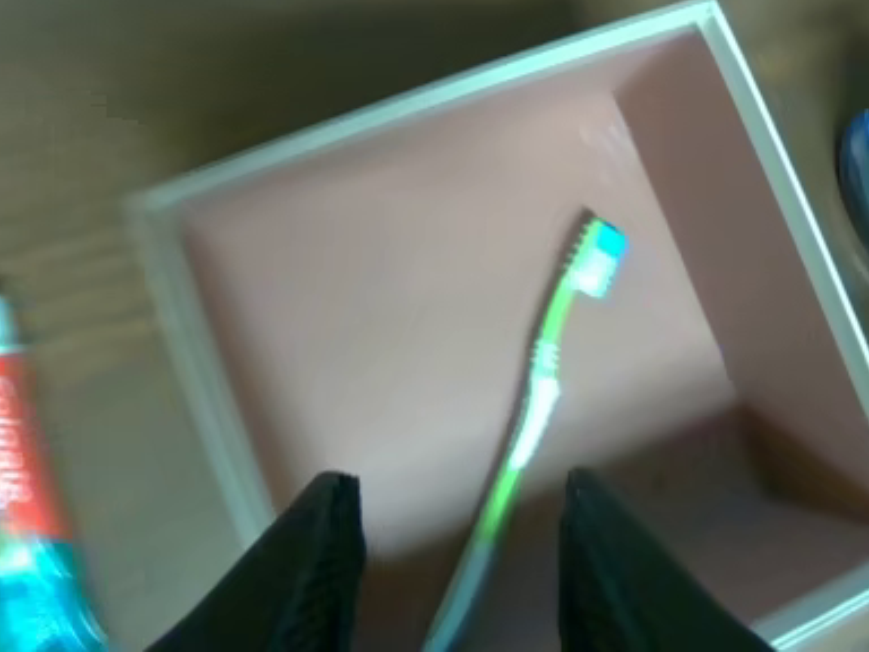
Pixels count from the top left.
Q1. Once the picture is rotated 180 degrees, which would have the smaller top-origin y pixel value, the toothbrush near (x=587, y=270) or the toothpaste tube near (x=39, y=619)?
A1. the toothpaste tube

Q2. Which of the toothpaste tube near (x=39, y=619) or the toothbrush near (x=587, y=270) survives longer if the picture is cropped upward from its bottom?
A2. the toothbrush

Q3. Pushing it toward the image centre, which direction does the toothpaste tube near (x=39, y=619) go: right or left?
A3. right

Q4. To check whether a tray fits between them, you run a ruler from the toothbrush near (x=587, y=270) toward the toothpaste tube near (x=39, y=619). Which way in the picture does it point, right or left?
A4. left

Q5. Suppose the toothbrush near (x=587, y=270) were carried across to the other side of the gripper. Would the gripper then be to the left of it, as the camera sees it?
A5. no

